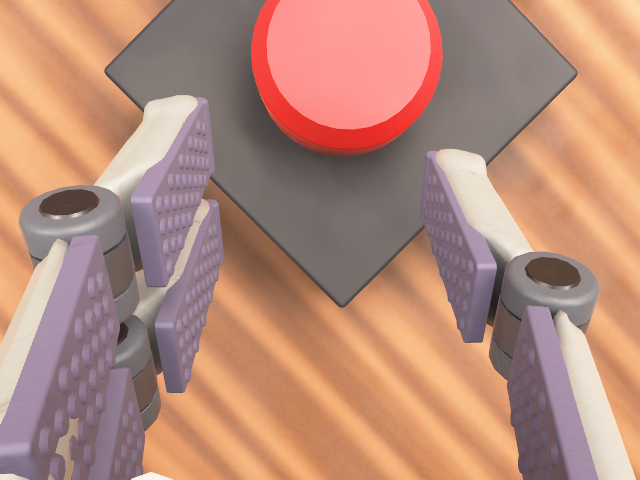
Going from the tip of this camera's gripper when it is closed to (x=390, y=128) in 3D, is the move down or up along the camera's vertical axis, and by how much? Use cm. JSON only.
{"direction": "up", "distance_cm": 3.0}

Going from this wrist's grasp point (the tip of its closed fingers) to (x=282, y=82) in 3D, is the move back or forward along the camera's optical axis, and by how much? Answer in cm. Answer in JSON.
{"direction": "forward", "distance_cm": 4.8}

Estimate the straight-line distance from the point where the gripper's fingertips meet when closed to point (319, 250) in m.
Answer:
0.083

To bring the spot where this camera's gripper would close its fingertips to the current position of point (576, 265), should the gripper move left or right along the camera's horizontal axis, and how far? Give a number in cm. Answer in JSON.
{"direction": "right", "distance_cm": 4.3}

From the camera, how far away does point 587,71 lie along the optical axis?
0.264 m

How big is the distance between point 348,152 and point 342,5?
4.5 cm

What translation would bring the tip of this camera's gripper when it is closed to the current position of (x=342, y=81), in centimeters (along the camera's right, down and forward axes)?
(0.7, -4.3, 4.8)

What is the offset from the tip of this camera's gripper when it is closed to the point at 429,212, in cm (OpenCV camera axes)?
(2.5, -0.2, 0.5)

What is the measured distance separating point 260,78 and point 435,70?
0.177 ft

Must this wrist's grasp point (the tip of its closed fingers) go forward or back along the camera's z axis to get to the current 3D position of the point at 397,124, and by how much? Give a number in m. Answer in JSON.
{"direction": "forward", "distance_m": 0.053}

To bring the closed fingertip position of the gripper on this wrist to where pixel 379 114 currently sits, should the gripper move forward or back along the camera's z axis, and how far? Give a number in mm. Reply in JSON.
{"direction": "forward", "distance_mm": 49}

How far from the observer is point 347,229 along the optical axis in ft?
0.706

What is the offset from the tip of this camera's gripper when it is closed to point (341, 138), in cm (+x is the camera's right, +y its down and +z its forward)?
(0.7, -2.7, 5.3)

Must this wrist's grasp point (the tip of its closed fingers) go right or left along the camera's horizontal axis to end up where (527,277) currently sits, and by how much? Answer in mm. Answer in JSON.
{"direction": "right", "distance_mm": 34}

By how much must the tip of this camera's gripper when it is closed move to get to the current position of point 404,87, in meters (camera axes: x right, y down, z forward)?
(0.025, -0.042, 0.049)

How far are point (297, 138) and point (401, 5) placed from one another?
0.051m

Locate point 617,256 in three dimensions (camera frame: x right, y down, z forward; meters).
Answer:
(0.132, 0.007, 0.268)

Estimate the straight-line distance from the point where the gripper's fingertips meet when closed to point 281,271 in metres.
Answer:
0.135

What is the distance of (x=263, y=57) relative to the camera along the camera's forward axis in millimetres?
182

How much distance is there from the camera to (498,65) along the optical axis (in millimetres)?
213
